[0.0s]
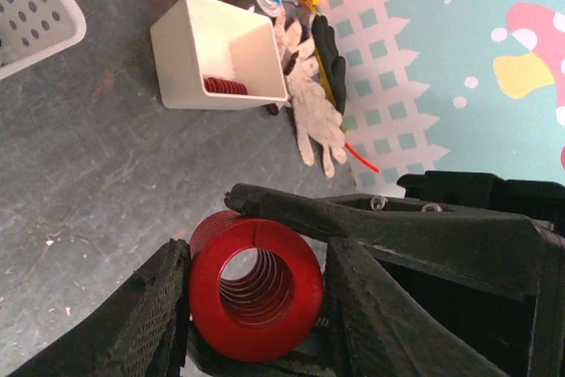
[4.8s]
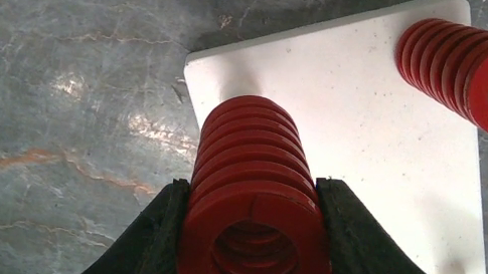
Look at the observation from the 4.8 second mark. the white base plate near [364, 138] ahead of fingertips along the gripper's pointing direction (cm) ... 8.0
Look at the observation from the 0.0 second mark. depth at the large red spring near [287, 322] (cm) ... 9.1
